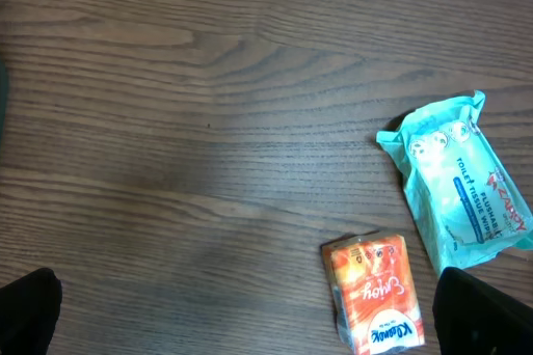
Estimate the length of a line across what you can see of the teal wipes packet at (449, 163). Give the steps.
True size: about 11.4 cm
Edges: (426, 106), (488, 259)
Apparent size = sqrt((488 - 426)^2 + (259 - 106)^2) = 165 px
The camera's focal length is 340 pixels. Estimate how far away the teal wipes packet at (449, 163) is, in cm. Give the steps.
Distance from the camera = focal length * true size / apparent size = 340 * 11.4 / 165 = 23.5 cm
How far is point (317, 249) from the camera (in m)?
0.252
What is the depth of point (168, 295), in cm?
25.0
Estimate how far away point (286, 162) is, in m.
0.253
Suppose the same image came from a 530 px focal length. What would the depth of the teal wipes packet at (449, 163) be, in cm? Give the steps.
Distance from the camera = focal length * true size / apparent size = 530 * 11.4 / 165 = 36.6 cm
